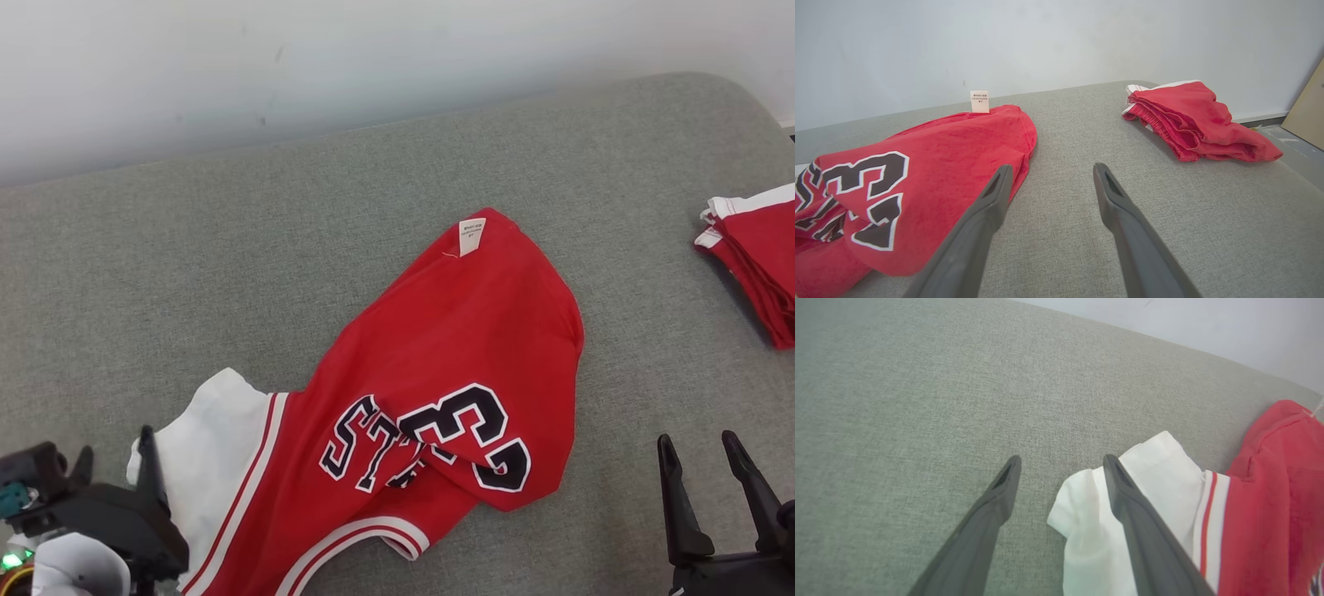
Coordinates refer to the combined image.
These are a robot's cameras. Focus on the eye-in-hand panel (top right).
(1) Pick the nearer of the point at (1136, 60) and the point at (1082, 201).
(A) the point at (1136, 60) (B) the point at (1082, 201)
Solution: (B)
(2) Pick the nearer of the point at (964, 83) and the point at (1039, 124).
(A) the point at (1039, 124) (B) the point at (964, 83)
Solution: (A)
(3) Pick the nearer of the point at (935, 68) and the point at (1184, 190).
(A) the point at (935, 68) (B) the point at (1184, 190)
Solution: (B)
